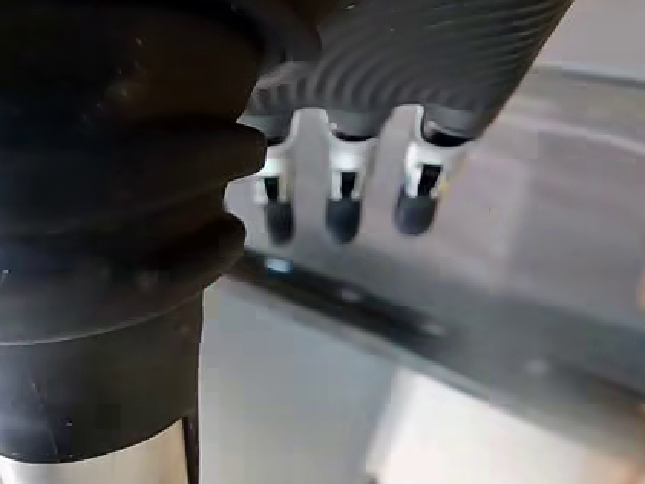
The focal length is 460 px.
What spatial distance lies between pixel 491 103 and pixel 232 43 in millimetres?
69

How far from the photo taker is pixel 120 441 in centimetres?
6.7

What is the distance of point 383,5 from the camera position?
0.255ft

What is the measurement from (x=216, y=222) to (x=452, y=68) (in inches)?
2.17

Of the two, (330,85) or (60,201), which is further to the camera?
(330,85)

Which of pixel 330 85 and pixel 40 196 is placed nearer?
pixel 40 196

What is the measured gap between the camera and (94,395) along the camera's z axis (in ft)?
0.209

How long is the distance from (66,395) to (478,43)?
0.292ft

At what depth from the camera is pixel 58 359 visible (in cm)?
6.1

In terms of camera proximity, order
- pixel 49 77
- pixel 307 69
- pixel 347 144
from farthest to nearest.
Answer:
pixel 347 144
pixel 307 69
pixel 49 77

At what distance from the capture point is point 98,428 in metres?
0.065

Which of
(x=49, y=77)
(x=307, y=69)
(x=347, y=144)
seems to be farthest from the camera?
(x=347, y=144)

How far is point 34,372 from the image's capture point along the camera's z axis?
61 mm

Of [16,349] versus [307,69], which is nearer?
[16,349]

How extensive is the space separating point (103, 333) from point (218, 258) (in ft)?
0.064

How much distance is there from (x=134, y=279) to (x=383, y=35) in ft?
0.187

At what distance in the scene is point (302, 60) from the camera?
0.245 ft

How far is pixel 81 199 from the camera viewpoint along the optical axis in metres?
0.055

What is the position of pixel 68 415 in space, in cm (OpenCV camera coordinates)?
(-3.7, 2.5, 6.3)

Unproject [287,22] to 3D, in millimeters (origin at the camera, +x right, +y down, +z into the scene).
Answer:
(-5, -28, 63)

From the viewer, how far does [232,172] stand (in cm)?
6.7

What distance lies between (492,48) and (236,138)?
0.173 ft

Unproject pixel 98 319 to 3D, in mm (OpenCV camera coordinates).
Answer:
(-30, 10, 59)
